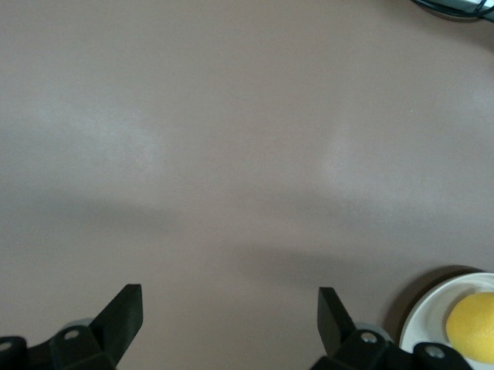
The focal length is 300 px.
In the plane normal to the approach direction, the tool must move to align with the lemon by 0.25 m to the right and 0.10 m down.
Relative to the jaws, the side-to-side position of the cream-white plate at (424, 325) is 0.22 m to the right.
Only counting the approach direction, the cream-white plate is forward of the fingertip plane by 0.17 m.
